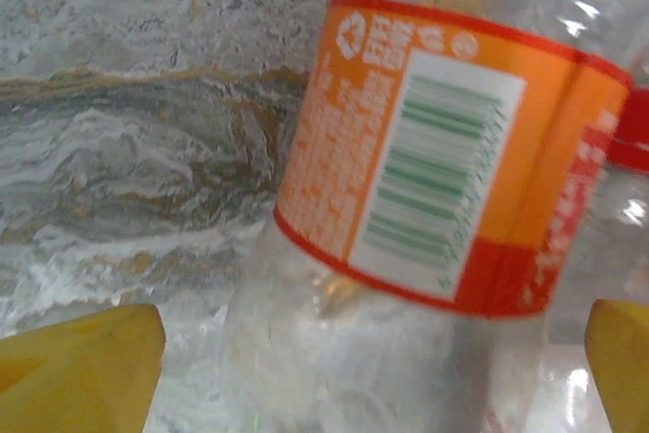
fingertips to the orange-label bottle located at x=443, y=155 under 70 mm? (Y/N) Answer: Y.
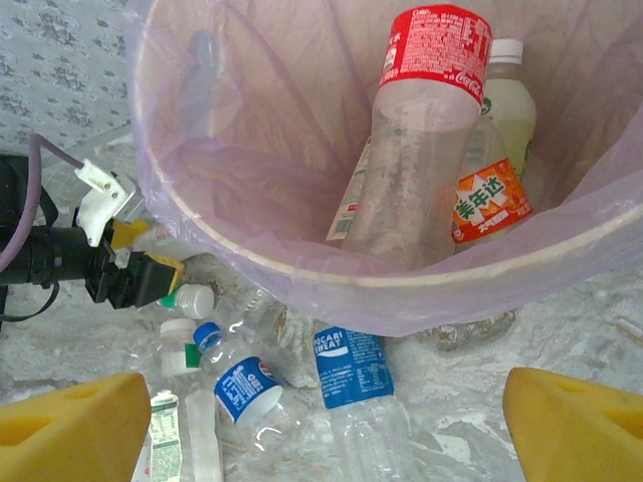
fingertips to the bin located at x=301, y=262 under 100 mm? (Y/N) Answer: Y.
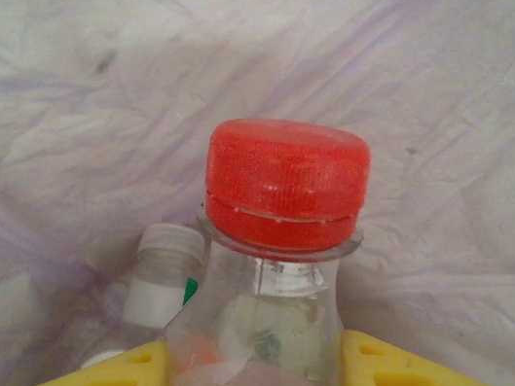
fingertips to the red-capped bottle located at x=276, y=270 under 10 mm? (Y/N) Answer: N.
